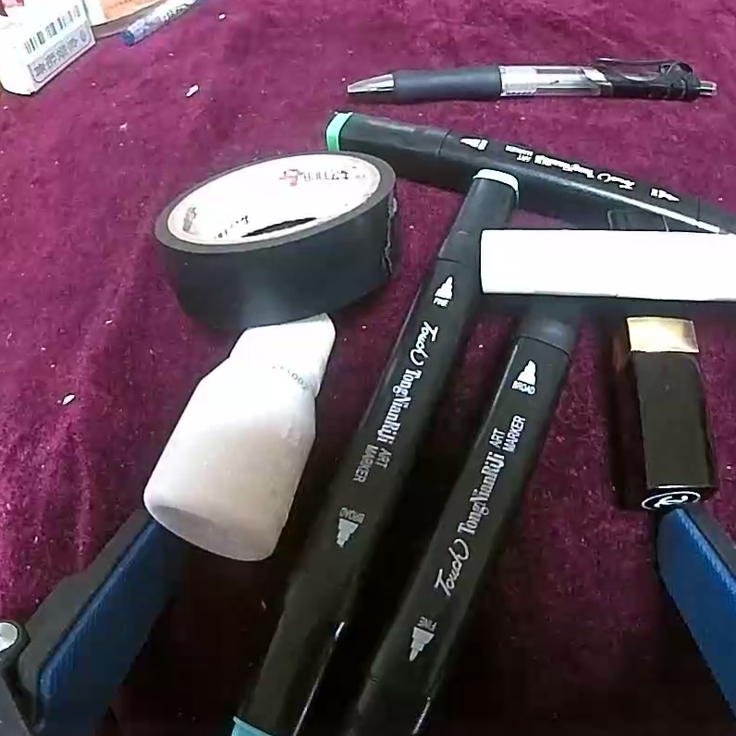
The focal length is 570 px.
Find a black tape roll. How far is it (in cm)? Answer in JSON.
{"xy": [279, 248], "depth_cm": 10.7}
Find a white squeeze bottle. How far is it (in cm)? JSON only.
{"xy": [238, 447], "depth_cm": 9.6}
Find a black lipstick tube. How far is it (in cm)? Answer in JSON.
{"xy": [663, 423], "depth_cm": 10.5}
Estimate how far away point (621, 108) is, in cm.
18.5
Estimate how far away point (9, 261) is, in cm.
15.3
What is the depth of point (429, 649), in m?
0.09
